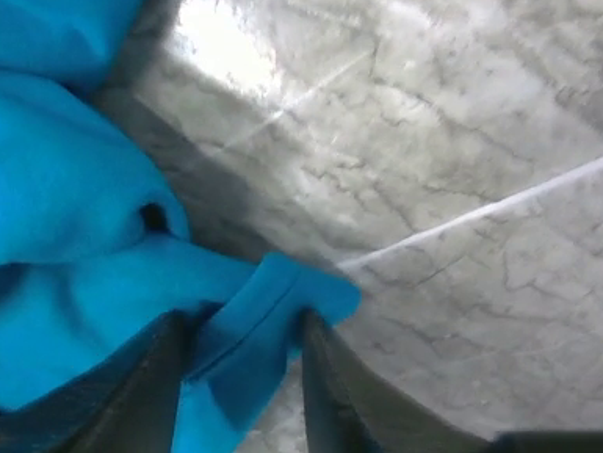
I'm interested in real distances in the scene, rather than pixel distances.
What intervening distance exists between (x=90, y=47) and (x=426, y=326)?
101 mm

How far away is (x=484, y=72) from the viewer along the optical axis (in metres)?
0.129

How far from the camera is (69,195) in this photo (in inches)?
4.55

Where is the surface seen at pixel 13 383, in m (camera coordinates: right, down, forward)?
(-0.074, 0.040, 0.151)

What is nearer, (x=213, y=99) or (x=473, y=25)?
(x=473, y=25)

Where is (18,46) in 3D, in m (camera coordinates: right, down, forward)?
(-0.056, -0.036, 0.119)

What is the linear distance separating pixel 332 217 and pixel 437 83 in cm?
3.9

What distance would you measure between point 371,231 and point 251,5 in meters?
0.058

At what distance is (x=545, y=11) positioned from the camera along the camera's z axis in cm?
12.3

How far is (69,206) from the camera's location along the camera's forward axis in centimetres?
11.6

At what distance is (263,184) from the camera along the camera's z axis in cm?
15.2

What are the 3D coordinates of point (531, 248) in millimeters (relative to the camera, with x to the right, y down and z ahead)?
(51, 5, 140)

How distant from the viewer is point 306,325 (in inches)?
5.38

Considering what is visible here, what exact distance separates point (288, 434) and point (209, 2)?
12.0 centimetres

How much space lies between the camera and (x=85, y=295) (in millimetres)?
142

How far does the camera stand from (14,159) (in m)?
0.112

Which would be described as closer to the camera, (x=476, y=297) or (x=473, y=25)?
(x=473, y=25)

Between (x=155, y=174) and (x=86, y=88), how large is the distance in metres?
0.027

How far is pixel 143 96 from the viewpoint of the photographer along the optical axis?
151 mm

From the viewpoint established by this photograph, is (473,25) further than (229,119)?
No
